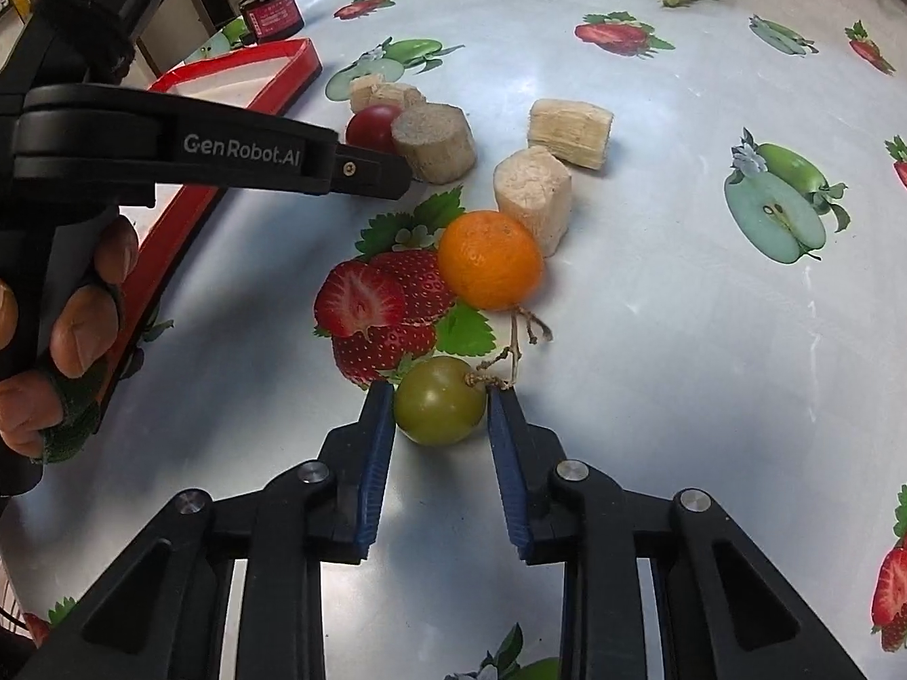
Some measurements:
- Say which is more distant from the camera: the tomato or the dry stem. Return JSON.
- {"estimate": "tomato"}
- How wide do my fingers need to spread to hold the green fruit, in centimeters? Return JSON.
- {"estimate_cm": 3}
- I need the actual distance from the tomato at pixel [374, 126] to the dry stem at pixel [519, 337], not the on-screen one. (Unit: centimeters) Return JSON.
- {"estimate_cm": 12}
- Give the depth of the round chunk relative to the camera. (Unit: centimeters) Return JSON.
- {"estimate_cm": 17}
